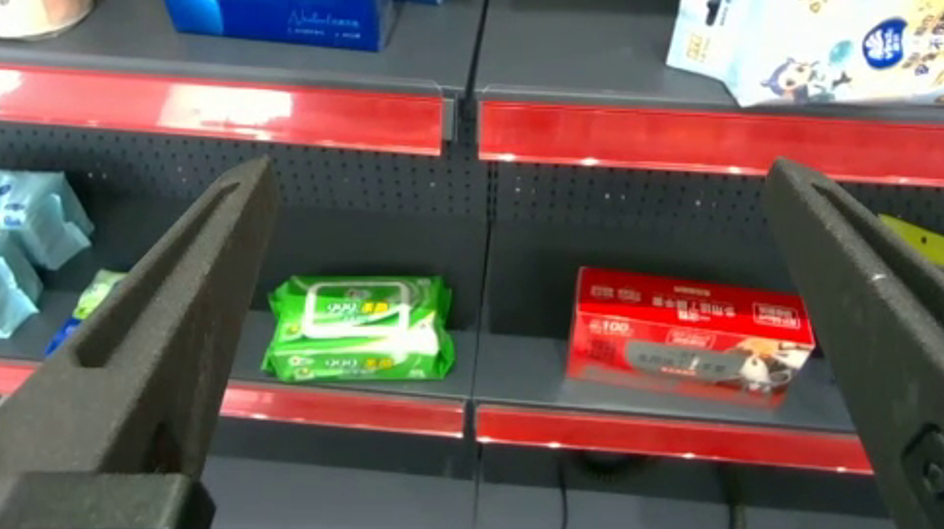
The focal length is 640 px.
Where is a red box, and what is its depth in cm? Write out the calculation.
Pixel: (699, 339)
Edges: (574, 323), (808, 353)
Span in pixels = √((808 - 574)² + (353 - 323)²) = 236 px
Real span ≈ 23.1 cm
Depth = focal length · real span / span in pixels = 640 · 23.1 / 236 = 62.6 cm
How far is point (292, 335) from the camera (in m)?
0.66
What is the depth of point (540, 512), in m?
0.93
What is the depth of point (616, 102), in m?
0.42
